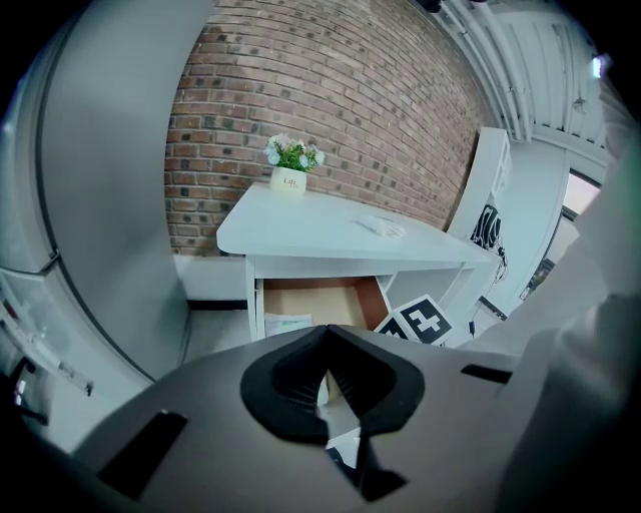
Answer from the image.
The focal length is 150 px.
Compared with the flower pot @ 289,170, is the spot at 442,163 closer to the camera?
No
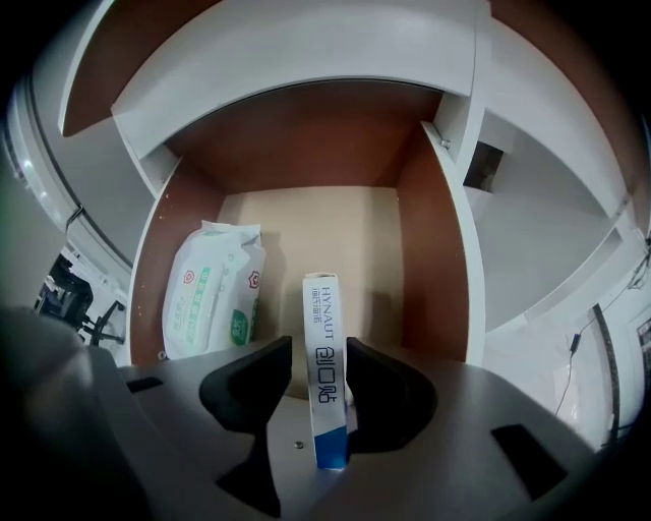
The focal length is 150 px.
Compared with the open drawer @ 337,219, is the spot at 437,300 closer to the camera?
Yes
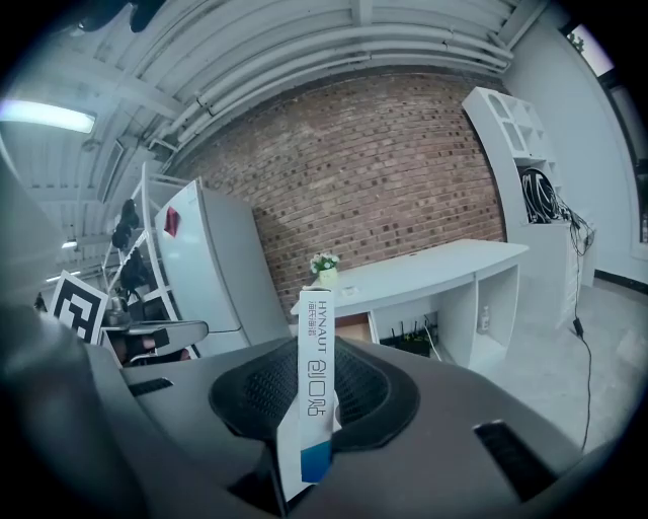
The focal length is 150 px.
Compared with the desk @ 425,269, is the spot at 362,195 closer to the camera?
No
